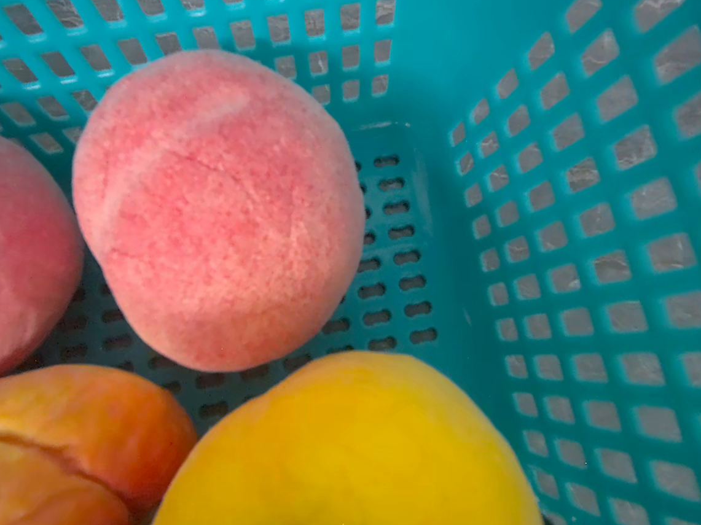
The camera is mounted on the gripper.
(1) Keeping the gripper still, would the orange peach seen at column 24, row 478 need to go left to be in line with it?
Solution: No
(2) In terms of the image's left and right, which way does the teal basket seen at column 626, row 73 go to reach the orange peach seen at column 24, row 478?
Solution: left
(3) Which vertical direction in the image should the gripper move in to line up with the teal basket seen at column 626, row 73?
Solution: up
